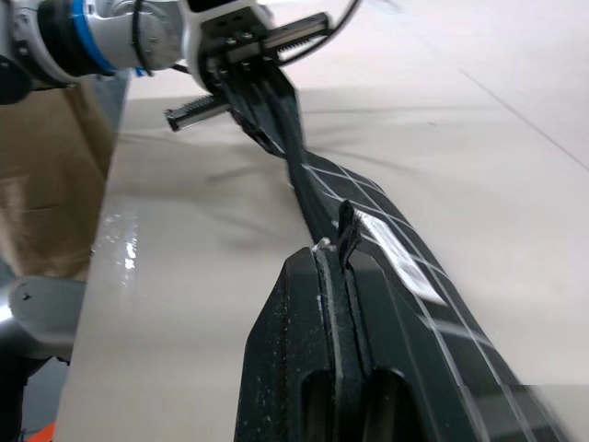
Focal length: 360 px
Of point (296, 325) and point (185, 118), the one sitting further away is point (185, 118).
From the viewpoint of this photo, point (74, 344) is 7.9 inches away.
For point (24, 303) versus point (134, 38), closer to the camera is point (134, 38).
